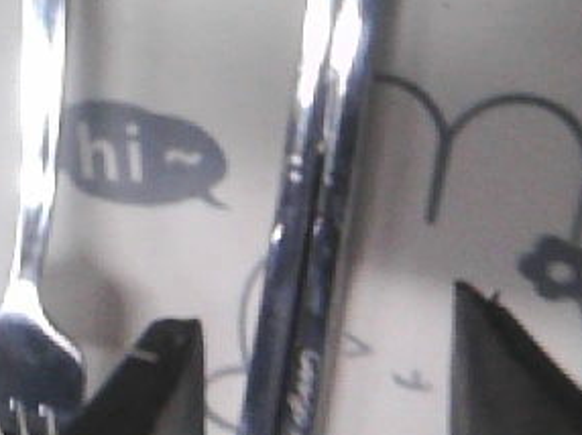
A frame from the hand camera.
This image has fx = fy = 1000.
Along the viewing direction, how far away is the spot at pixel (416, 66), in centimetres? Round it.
It's roughly 15 centimetres from the lens.
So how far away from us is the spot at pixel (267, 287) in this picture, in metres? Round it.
About 0.17 metres from the camera.
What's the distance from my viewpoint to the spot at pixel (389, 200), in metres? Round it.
0.16 metres or so.
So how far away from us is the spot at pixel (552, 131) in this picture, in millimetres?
Around 152 millimetres.
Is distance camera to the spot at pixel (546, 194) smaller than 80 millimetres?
nope
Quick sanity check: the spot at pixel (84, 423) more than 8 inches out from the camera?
nope
